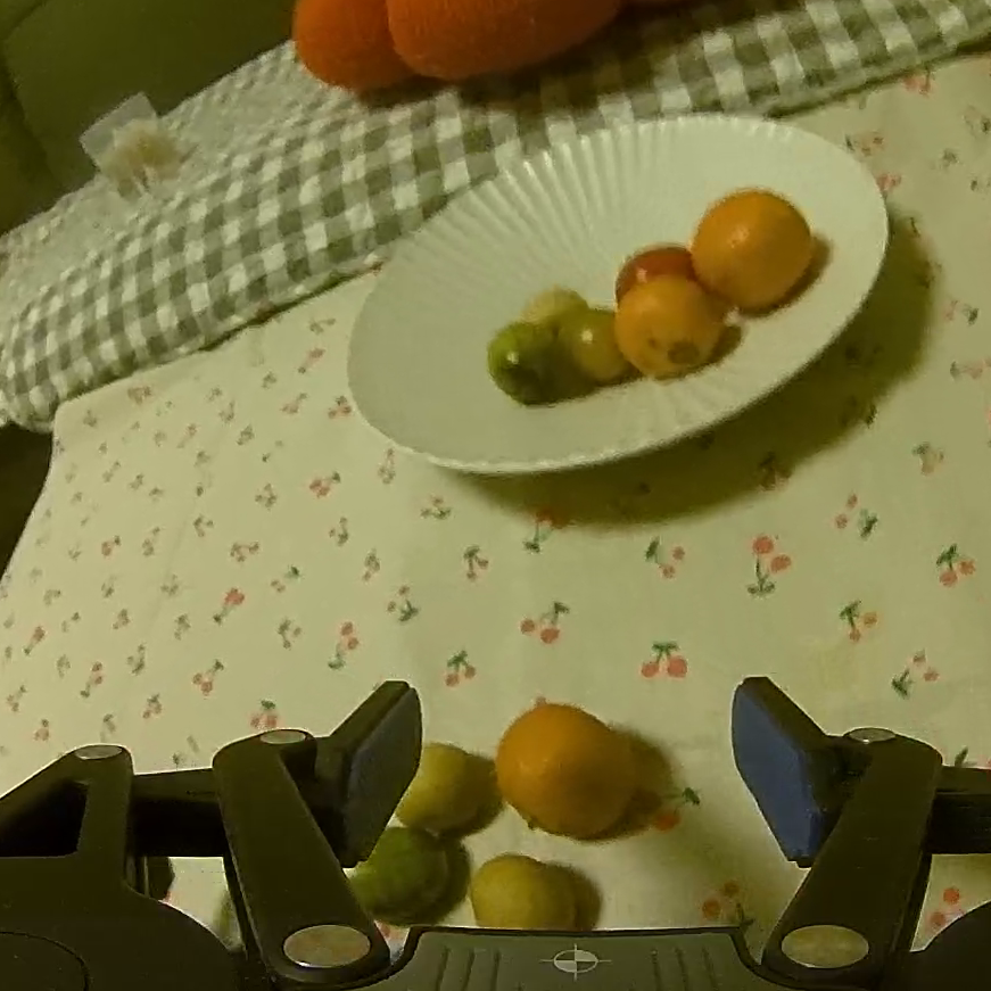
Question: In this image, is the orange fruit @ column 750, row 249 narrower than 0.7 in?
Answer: Nope

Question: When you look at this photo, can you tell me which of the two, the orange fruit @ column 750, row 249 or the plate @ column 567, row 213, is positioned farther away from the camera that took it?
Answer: The plate

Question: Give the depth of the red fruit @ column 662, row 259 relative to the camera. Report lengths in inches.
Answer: 11.7 in

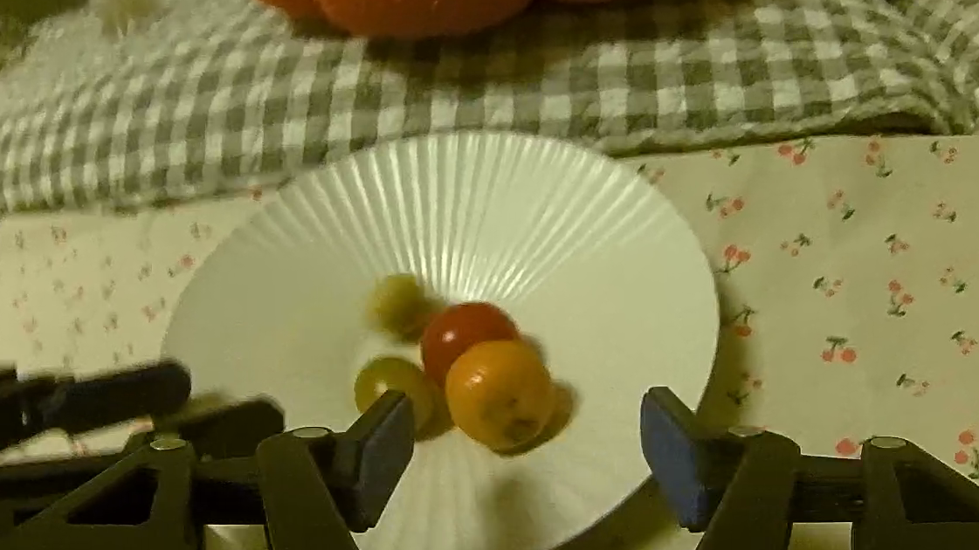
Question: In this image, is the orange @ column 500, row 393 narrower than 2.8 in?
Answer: Yep

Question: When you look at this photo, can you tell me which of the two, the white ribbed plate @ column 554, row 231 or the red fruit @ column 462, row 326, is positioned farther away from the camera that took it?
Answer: The white ribbed plate

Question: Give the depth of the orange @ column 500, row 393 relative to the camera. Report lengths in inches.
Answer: 7.9 in

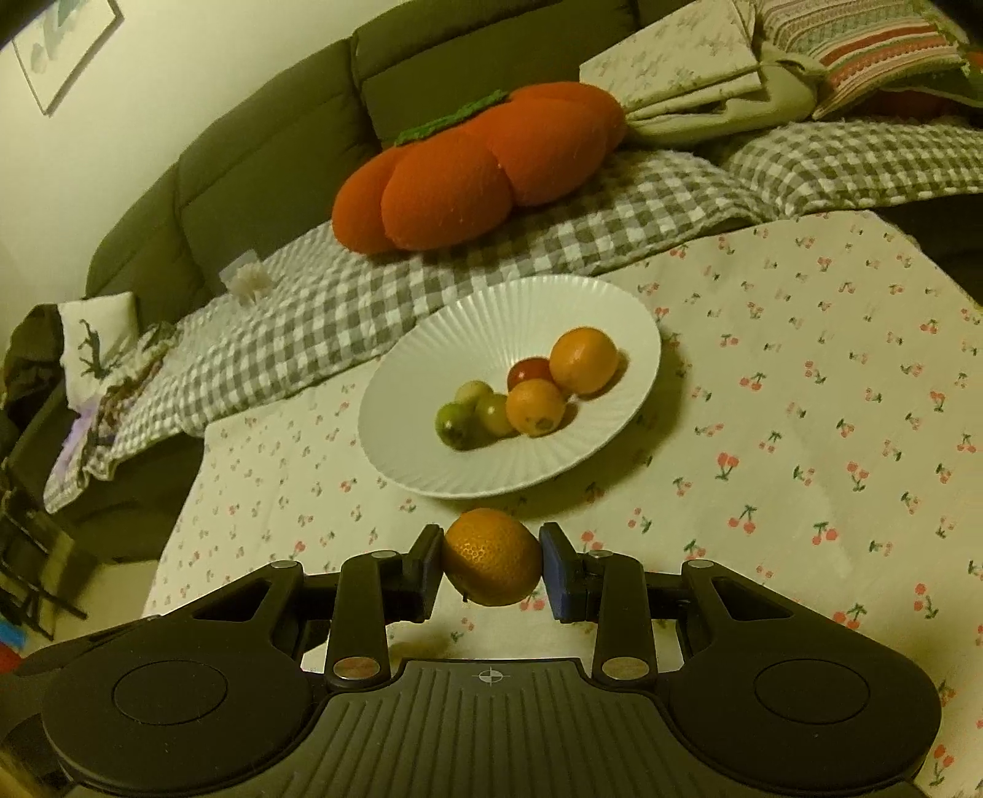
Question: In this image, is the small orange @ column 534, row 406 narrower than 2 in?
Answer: Yep

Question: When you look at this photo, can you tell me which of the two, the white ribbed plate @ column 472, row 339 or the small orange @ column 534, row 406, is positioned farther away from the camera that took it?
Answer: The white ribbed plate

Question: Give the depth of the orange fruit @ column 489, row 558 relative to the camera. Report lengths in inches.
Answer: 4.8 in

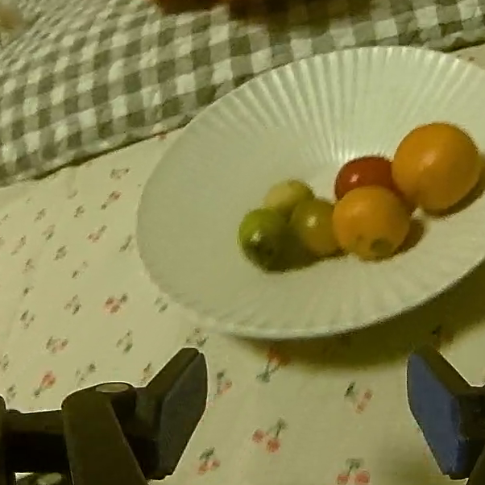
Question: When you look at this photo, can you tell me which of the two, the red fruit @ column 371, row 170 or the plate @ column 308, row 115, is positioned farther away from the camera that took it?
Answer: The plate

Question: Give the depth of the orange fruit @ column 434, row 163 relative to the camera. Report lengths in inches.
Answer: 10.6 in

